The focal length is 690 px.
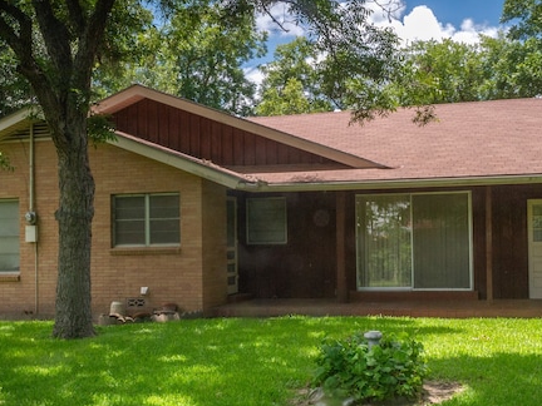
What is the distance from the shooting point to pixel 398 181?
11.6 metres

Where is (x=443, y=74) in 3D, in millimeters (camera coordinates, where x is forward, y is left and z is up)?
(14697, -3720, 2772)

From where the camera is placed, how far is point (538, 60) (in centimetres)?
2352

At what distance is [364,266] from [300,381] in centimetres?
729

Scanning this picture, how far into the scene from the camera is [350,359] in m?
5.70

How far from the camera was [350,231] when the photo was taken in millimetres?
13701

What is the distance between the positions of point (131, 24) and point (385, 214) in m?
5.94

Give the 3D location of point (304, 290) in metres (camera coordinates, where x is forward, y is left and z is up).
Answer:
(14.09, -0.69, -1.80)

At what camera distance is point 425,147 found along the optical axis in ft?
44.8

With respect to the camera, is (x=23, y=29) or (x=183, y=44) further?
(x=183, y=44)

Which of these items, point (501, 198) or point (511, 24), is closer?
point (501, 198)

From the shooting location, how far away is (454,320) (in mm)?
10556

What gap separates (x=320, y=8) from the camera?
35.2 feet

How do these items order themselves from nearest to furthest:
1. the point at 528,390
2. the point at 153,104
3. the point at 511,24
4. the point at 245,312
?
the point at 528,390
the point at 245,312
the point at 153,104
the point at 511,24

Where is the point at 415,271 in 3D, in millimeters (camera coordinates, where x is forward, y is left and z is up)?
(13270, -2829, -1334)

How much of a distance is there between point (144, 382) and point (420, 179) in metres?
6.49

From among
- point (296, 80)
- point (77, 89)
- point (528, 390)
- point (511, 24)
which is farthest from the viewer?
point (296, 80)

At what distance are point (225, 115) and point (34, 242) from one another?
14.6 feet

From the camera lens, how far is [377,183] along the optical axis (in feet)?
38.7

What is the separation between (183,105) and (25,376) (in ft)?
26.3

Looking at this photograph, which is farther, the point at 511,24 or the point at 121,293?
the point at 511,24

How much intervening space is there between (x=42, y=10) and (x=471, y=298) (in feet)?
29.3

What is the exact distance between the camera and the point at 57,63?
10.2 metres
